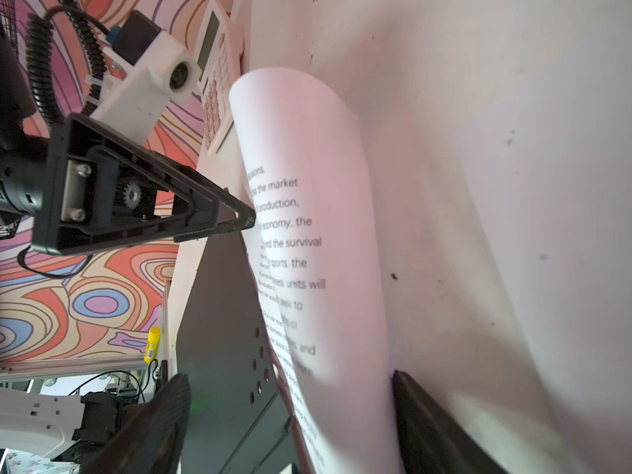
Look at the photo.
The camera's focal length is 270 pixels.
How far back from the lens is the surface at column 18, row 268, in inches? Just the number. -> 19.9
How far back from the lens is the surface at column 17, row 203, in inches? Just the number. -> 6.7
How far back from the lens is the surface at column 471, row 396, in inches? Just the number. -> 3.4
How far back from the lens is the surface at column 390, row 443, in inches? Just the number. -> 3.6
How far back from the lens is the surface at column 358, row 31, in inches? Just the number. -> 5.7
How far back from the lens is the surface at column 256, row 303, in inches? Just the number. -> 8.4
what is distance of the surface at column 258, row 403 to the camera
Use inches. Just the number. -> 7.5
